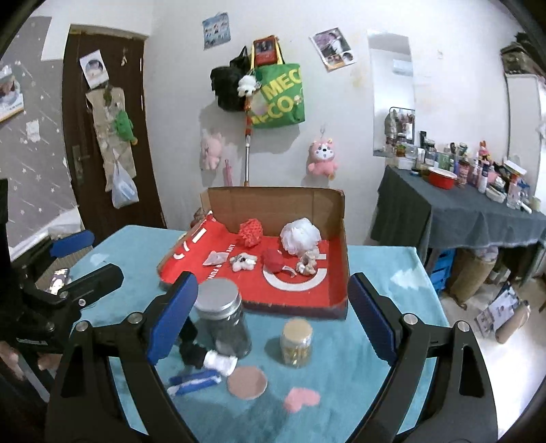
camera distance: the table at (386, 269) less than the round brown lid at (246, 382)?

no

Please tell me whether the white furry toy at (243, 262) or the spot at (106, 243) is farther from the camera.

the spot at (106, 243)

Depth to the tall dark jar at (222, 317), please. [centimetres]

20.7 centimetres

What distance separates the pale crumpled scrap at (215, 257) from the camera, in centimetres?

46.3 centimetres

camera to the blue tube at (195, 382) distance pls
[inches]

8.0 inches

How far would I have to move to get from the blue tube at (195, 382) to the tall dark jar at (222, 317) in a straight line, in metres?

0.122 metres

